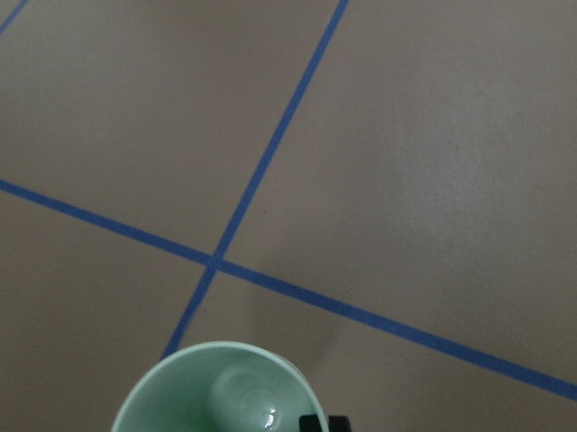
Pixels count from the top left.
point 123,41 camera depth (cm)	44.8
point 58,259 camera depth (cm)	35.8
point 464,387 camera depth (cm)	28.0
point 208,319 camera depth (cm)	32.1
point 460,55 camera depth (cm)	38.4
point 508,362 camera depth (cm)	28.2
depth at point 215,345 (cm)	18.3
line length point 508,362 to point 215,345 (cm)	21.1
